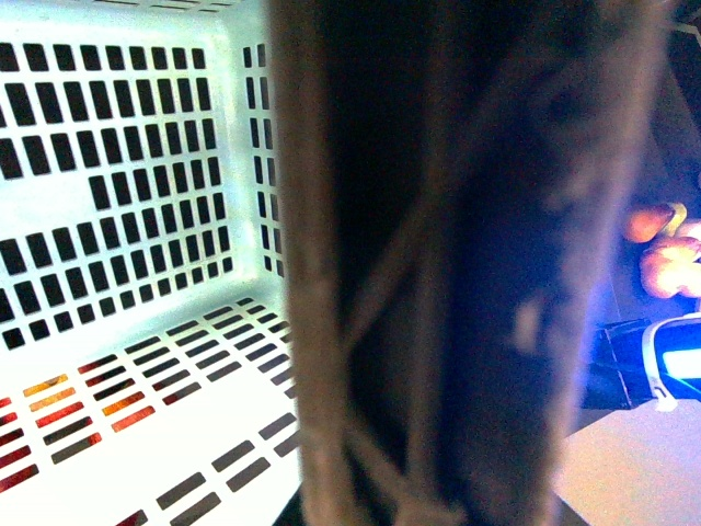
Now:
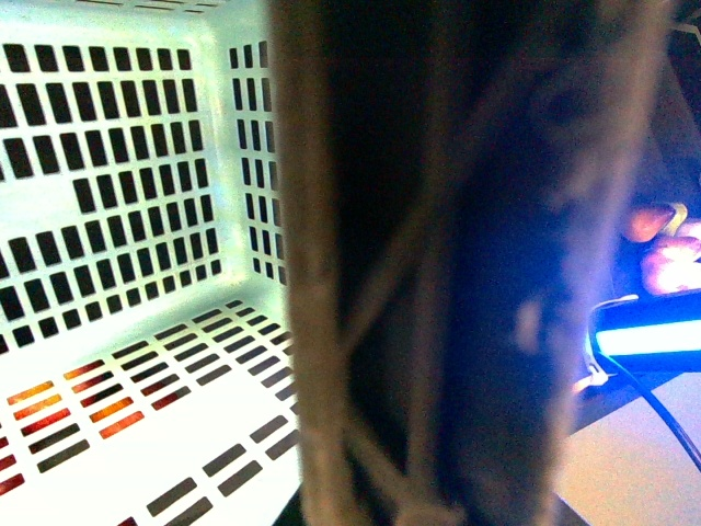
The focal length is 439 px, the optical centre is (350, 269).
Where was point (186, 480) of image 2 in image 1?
[195, 475]
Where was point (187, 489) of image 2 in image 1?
[196, 483]
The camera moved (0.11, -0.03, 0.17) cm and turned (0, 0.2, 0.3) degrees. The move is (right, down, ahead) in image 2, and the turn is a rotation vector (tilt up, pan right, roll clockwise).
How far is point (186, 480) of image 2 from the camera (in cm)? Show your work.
Same point in image 1: (195, 475)
Lens distortion: small
Without the rotation = (195, 475) rotated by (0, -0.2, -0.3) degrees = (194, 476)
Shift in x = 194 - 186 = 8 px, too small to triangulate
Estimated depth ≈ 20.6 cm
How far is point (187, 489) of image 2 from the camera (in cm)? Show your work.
Same point in image 1: (196, 483)
Lens distortion: small
Without the rotation = (196, 483) rotated by (0, -0.2, -0.3) degrees = (195, 484)
Shift in x = 195 - 187 = 8 px, too small to triangulate
Estimated depth ≈ 20.2 cm
